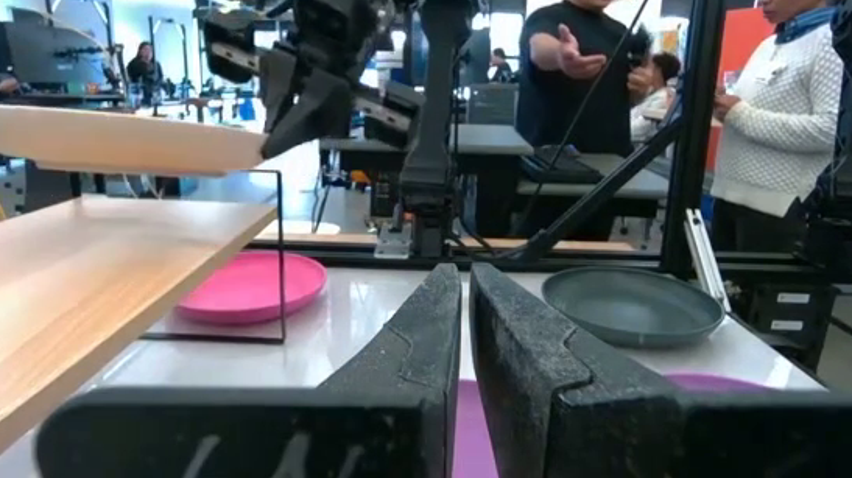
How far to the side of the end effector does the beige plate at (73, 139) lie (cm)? 23.3 cm to the left.
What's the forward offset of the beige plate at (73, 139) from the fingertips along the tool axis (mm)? 220 mm from the fingertips.
